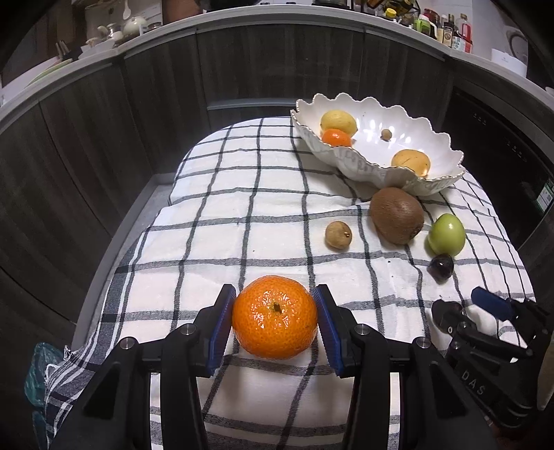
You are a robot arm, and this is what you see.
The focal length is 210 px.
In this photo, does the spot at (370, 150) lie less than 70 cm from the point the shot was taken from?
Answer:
yes
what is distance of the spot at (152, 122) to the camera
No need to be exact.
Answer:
~75 cm
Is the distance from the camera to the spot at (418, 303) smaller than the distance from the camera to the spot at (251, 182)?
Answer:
yes
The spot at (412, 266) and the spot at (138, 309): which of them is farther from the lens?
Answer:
the spot at (412, 266)
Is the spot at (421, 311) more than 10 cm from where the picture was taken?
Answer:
yes
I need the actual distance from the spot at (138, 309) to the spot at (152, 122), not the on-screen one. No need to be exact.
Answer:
~94 cm
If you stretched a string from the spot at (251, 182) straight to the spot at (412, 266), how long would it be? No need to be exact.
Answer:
~21 cm
